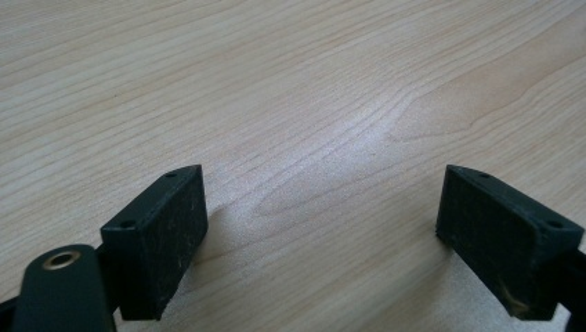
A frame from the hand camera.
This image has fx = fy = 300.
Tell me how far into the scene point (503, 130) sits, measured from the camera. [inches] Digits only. 4.8
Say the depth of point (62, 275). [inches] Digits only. 2.2
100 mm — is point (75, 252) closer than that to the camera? yes
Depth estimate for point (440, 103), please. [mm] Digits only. 129
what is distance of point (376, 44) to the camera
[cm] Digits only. 14.5
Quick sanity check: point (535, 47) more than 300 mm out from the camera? no
